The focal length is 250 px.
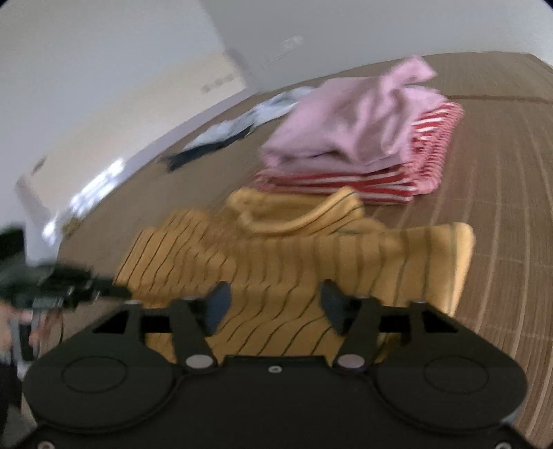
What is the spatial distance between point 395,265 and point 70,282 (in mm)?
311

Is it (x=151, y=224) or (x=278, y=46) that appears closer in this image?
(x=151, y=224)

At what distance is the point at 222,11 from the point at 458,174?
2.147m

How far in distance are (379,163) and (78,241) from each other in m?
1.090

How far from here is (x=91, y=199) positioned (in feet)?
4.199

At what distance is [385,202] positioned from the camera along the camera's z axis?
222 millimetres

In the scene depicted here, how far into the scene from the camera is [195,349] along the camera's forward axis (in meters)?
0.060

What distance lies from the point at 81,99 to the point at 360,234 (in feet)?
5.921

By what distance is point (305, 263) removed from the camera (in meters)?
0.186

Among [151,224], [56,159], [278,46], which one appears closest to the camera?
[151,224]

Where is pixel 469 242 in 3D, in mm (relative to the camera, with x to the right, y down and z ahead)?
(116, 10, 121)

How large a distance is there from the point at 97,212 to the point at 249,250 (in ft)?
4.111

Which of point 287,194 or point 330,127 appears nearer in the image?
point 330,127

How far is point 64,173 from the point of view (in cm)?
115.3

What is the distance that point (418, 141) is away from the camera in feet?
0.739

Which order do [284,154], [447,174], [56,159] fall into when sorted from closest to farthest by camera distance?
[447,174] < [284,154] < [56,159]

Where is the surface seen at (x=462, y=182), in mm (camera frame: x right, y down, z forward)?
(181, -42, 196)

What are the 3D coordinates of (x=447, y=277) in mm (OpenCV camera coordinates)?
(97, 29, 119)

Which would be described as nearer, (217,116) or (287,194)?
(287,194)

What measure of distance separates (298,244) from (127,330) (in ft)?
0.475

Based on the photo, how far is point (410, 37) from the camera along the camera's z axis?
0.938m

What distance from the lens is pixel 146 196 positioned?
0.760 meters

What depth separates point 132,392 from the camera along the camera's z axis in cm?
4.0
